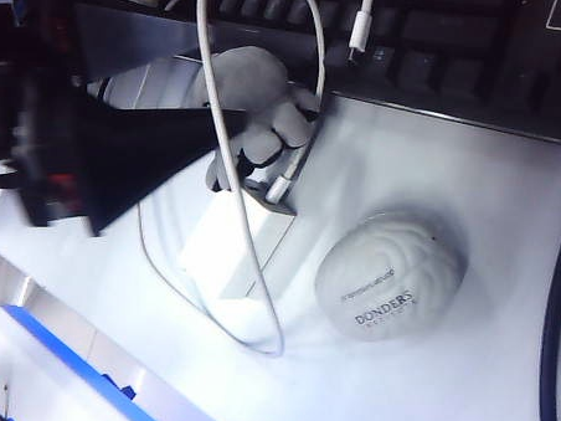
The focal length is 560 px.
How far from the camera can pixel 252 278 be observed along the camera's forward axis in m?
0.36

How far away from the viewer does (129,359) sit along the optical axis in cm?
43.7

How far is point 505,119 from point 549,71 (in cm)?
2.6

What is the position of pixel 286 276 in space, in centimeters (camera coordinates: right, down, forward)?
(0.3, 4.1, 35.0)

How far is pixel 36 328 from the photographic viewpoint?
54.8cm

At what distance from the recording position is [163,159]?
0.830 feet

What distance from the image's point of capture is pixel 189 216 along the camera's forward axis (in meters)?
0.41

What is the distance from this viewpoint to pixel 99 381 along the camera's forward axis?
482 millimetres

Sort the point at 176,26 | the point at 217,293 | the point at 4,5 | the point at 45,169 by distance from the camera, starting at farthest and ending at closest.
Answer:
the point at 217,293 > the point at 176,26 > the point at 4,5 > the point at 45,169

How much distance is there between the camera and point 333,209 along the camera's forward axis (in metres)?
0.34

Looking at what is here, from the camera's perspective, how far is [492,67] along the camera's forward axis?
0.843ft

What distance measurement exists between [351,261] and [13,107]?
165mm

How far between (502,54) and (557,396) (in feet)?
0.52

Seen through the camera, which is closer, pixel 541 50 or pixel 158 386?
pixel 541 50

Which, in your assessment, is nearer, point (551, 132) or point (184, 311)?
point (551, 132)

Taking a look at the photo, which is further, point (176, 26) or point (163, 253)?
point (163, 253)

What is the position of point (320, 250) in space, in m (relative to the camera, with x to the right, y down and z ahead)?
(0.024, 0.024, 0.337)

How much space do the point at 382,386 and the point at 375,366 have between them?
0.01 m

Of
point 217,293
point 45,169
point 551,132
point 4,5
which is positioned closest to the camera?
point 45,169

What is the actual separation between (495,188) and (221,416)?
8.91 inches

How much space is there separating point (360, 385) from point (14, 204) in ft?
1.34

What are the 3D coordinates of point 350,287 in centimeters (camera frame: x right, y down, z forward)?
(3.3, 3.7, 26.6)

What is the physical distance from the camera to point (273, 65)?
30.3cm
